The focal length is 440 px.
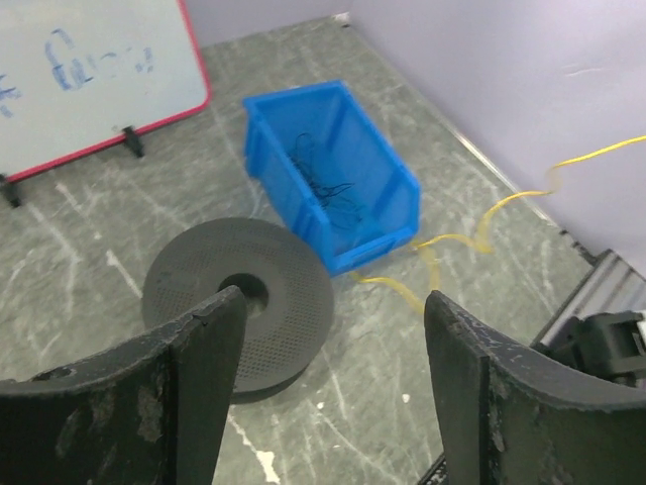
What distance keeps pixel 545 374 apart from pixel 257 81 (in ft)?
2.449

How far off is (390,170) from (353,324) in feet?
0.689

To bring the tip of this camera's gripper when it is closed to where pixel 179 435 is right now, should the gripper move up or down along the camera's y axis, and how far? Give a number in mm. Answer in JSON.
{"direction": "down", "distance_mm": 23}

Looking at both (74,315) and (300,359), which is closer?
(300,359)

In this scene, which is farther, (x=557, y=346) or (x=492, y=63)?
(x=492, y=63)

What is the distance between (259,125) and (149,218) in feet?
0.601

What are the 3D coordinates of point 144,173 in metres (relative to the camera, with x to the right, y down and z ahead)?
(-0.237, -0.092, 0.600)

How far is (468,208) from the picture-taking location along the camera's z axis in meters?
0.711

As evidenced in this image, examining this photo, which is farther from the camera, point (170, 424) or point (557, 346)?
point (557, 346)

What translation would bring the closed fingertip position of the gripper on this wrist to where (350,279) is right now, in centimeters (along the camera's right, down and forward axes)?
(3.5, 3.2, 44.1)

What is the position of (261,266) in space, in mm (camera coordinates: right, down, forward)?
(-67, 27, 495)

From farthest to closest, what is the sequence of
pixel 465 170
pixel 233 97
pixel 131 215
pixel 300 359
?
pixel 465 170 > pixel 233 97 > pixel 131 215 > pixel 300 359

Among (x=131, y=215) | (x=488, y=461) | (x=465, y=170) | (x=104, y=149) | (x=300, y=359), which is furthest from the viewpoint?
(x=465, y=170)

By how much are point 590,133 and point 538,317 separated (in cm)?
31.3

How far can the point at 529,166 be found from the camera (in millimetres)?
785

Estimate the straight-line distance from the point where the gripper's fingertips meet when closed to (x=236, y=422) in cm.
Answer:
37.5

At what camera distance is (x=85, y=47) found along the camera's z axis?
527mm

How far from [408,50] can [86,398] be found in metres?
0.921

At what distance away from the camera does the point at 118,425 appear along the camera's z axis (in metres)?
0.071

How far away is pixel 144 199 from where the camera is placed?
1.902ft

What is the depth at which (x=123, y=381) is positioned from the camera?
7.5 centimetres

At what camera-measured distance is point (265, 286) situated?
484 millimetres

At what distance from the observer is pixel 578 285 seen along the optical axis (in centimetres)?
68.2

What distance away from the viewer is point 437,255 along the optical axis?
646mm

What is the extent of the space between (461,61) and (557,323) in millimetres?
492

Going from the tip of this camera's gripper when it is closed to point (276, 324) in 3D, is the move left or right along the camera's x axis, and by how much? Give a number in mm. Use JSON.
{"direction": "left", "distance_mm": 52}

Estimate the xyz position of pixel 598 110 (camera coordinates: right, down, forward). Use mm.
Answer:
(432, -207, 651)
